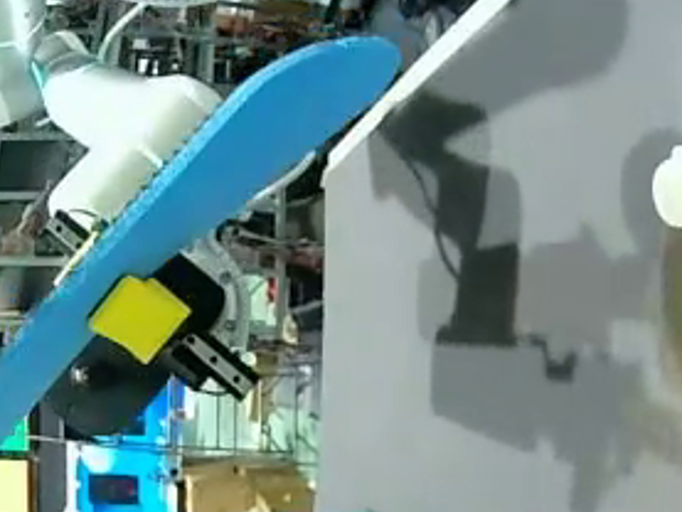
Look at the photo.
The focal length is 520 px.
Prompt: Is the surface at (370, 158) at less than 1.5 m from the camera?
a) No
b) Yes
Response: b)

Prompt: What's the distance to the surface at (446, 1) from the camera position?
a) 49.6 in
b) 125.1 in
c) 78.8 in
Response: c)

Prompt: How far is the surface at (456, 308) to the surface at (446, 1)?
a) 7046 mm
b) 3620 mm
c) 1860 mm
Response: c)

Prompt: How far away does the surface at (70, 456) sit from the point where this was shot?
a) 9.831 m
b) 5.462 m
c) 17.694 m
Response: b)

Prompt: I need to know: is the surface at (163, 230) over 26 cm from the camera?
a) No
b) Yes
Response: a)

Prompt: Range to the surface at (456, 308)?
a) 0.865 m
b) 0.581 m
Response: b)

